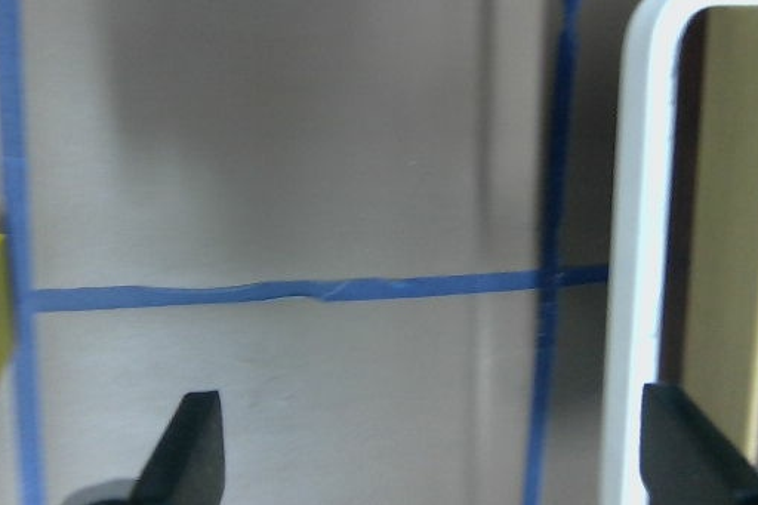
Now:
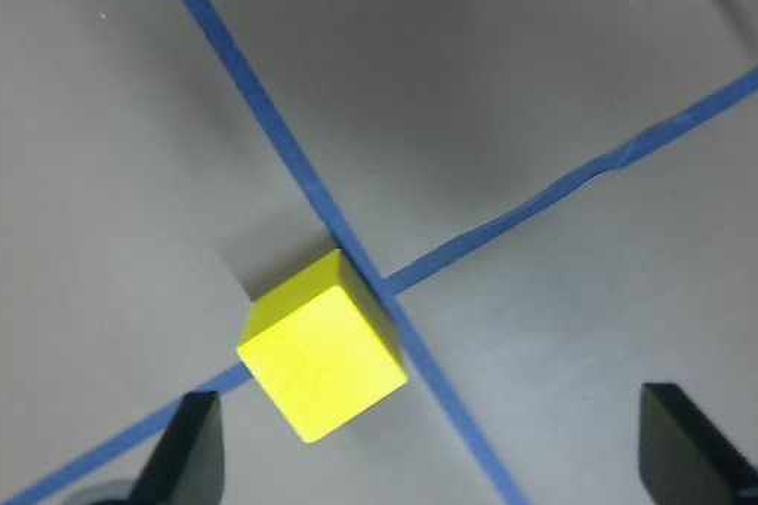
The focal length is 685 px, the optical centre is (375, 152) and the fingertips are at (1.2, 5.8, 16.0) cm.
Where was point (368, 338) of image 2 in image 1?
out of view
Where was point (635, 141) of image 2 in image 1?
[348, 284]
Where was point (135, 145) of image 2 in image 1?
out of view
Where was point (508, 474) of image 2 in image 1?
out of view
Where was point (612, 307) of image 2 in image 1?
[242, 423]
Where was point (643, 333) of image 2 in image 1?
[255, 461]
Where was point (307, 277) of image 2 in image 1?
out of view
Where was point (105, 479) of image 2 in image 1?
out of view
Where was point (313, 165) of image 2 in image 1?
[28, 138]
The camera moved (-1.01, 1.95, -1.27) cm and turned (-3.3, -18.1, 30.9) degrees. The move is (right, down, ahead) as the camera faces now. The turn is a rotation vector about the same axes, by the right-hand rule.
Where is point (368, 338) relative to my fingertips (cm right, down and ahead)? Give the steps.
Same point in image 1: out of view, so can't triangulate
Estimated depth ≈ 28.2 cm
Right of the camera = (x - centre x) × depth / focal length = (368 - 375) × 28.2 / 685 = -0.3 cm
Down from the camera = (y - centre y) × depth / focal length = (338 - 152) × 28.2 / 685 = 7.7 cm
Offset = (right, down, depth) - fingertips = (-0.3, 7.7, 28.2) - (1.2, 5.8, 16.0) = (-1.5, 1.9, 12.2) cm
Between the fingers? no
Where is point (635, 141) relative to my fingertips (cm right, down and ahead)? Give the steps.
Same point in image 1: (348, 284)
Lens distortion: small
Without the rotation = (348, 284) rotated by (3.3, 18.1, -30.9) degrees = (624, 187)
Disparity in y = 187 - 141 = 46 px
Pixels from centre = 187 - 152 = 35 px
Depth = (focal length × move down - pixels from centre × move ahead) / disparity = (685 × 1.95 - 35 × (-1.27)) / 46 = (1335.75 - (-44.45)) / 46 = 1380.2 / 46 = 30.0 cm
Right of the camera = (x - centre x) × depth / focal length = (635 - 375) × 30.0 / 685 = 11.4 cm
Down from the camera = (y - centre y) × depth / focal length = (141 - 152) × 30.0 / 685 = -0.5 cm
Offset = (right, down, depth) - fingertips = (11.4, -0.5, 30.0) - (1.2, 5.8, 16.0) = (10.2, -6.3, 14.0) cm
Between the fingers? no
